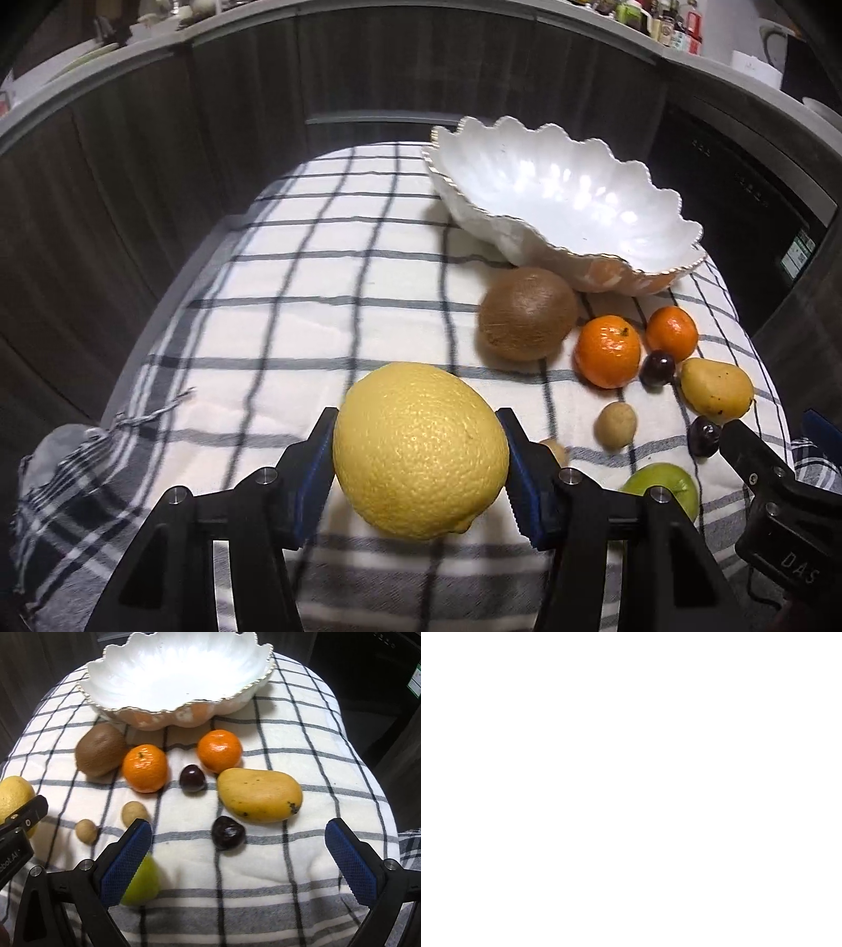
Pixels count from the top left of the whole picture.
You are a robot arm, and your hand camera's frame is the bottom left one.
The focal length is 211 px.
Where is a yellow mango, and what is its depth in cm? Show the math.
Location: (258, 794)
Edge pixels: (217, 793), (302, 800)
Apparent size = sqrt((302 - 217)**2 + (800 - 793)**2) = 85 px
Actual size ~ 7.4 cm
Distance from the camera = focal length * actual size / apparent size = 211 * 7.4 / 85 = 18.4 cm
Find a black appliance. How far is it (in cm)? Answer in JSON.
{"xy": [381, 660], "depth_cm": 40.8}
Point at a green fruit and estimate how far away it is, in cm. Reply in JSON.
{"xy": [142, 881], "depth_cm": 11.1}
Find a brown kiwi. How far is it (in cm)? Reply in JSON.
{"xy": [99, 754], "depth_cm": 17.5}
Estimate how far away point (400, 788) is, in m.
0.378
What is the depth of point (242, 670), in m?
0.319
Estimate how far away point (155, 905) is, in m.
0.129
